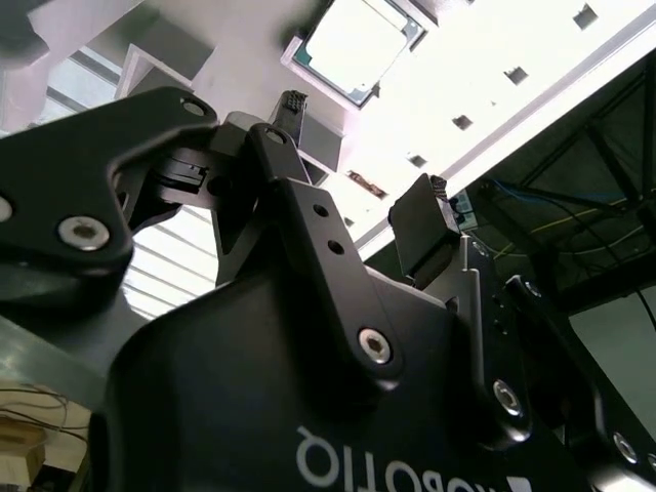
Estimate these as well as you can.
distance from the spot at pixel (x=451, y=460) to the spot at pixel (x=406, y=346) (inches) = 0.9
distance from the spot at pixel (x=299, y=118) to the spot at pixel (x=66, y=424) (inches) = 56.0
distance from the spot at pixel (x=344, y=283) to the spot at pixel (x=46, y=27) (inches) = 4.7
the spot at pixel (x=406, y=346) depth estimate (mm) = 84
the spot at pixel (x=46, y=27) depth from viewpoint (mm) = 119
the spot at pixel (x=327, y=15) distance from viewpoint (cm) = 20.2
